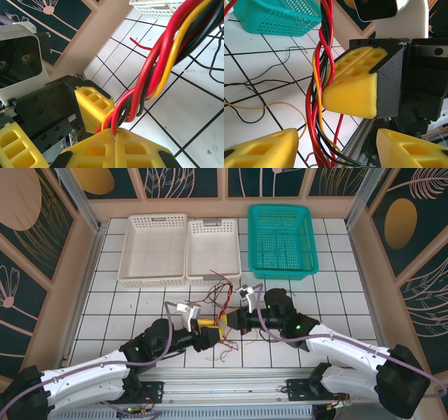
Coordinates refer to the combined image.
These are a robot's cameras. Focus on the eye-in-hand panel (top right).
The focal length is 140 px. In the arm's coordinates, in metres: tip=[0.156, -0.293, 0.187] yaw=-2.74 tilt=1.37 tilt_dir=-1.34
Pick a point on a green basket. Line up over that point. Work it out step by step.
Green basket: at (273, 17)
Where the gripper would land: (332, 138)
Offset right in the picture ~ -0.108 m
Offset up in the picture ~ 0.290 m
Picture right, in the arm's axes = (cos(yaw), sin(yaw)) = (cos(-2.74), sin(-2.74)) = (-0.920, -0.391)
Picture up, in the arm's axes = (-sin(yaw), cos(yaw)) = (0.391, -0.920)
Move = offset right * picture right + offset up * picture up = -0.108 * (-0.920, -0.391) + 0.290 * (0.391, -0.920) = (0.213, -0.225) m
New position = tip + move = (0.156, -0.293) + (0.213, -0.225) = (0.369, -0.518) m
Distance to move = sqrt(0.213**2 + (-0.225)**2) = 0.310 m
Already lined up (within 0.02 m)? 0.310 >= 0.02, so no
